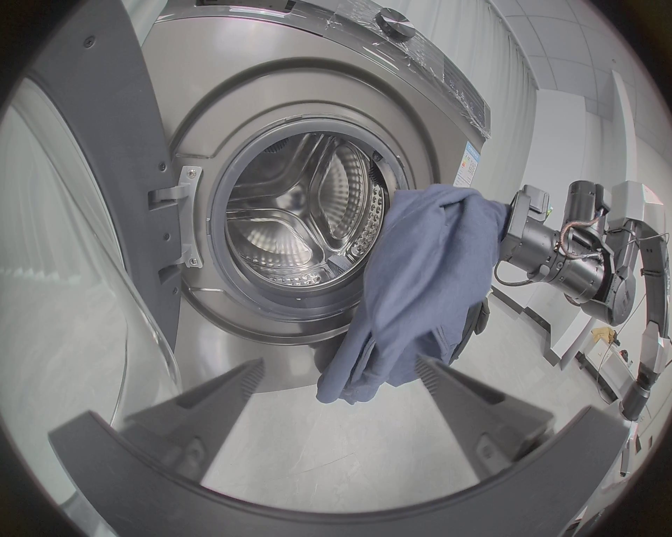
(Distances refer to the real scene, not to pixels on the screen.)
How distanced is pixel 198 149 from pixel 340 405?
2.119 feet

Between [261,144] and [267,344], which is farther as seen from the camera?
[267,344]

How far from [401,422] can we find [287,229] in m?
0.70

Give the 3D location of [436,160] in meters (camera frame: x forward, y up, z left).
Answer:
(0.262, 0.185, -0.174)

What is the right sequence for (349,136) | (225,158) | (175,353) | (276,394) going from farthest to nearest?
(276,394) > (175,353) > (349,136) > (225,158)

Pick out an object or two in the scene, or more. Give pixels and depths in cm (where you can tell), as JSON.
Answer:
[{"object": "hanging cloth", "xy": [420, 280]}, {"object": "drum", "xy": [301, 217], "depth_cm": 53.1}]

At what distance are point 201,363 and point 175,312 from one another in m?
0.20

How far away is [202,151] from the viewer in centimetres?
15.4

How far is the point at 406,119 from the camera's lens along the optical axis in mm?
211

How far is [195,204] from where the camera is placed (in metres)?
0.18

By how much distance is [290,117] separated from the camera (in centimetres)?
16.7

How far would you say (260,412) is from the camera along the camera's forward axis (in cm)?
37.9

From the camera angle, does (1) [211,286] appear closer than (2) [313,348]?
Yes

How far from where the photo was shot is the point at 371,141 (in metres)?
0.21

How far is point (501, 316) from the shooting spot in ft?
4.37

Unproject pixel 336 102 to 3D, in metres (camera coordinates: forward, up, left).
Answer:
(0.178, 0.205, -0.001)

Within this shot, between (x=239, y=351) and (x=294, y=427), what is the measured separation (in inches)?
10.75

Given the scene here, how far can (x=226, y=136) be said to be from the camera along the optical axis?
6.17 inches
